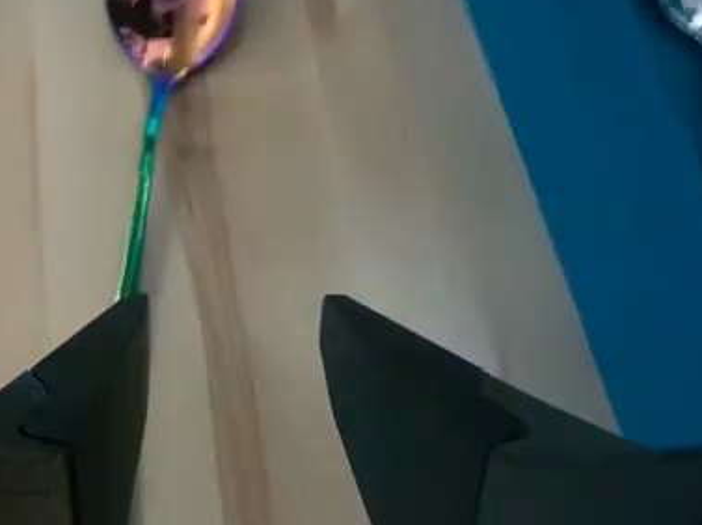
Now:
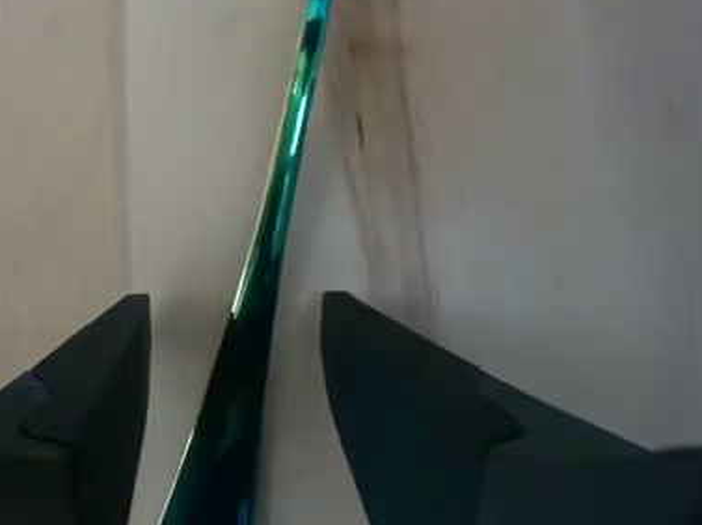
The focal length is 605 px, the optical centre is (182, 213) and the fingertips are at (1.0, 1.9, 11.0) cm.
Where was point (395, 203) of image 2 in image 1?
[215, 259]
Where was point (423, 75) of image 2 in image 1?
[228, 167]
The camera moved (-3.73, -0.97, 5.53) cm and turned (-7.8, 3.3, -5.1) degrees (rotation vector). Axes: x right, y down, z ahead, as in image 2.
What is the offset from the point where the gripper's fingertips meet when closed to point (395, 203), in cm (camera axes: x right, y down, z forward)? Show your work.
Match in image 1: (215, 259)
Lens distortion: small
Corrected for the turn = (215, 259) rotated by (7.8, -3.3, 5.1) degrees = (180, 178)
Disparity in x = 180 − 395 = -215 px
Pixels from centre = 180 − 182 = -2 px
Depth = (focal length × move right − pixels from centre × move ahead) / disparity = (605 × (-3.73) − (-2) × 5.53) / (-215) = (-2256.65 − (-11.06)) / (-215) = -2245.59 / (-215) = 10.4 cm
Right of the camera = (x − centre x) × depth / focal length = (395 − 182) × 10.4 / 605 = 3.7 cm
Down from the camera = (y − centre y) × depth / focal length = (203 − 213) × 10.4 / 605 = -0.2 cm
From the fingertips = (right, down, depth) − fingertips = (3.7, -0.2, 10.4) − (1.0, 1.9, 11.0) = (2.7, -2.1, -0.6) cm
Between the fingers? no
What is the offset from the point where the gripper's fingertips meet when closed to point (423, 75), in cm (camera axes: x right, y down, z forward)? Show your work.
Match in image 1: (228, 167)
Lens distortion: small
Corrected for the turn = (228, 167) rotated by (7.8, -3.3, 5.1) degrees = (201, 86)
Disparity in x = 201 − 423 = -222 px
Pixels from centre = 201 − 182 = 19 px
Depth = (focal length × move right − pixels from centre × move ahead) / disparity = (605 × (-3.73) − 19 × 5.53) / (-222) = (-2256.65 − 105.07) / (-222) = -2361.72 / (-222) = 10.6 cm
Right of the camera = (x − centre x) × depth / focal length = (423 − 182) × 10.6 / 605 = 4.2 cm
Down from the camera = (y − centre y) × depth / focal length = (75 − 213) × 10.6 / 605 = -2.4 cm
From the fingertips = (right, down, depth) − fingertips = (4.2, -2.4, 10.6) − (1.0, 1.9, 11.0) = (3.2, -4.3, -0.4) cm
Between the fingers? no
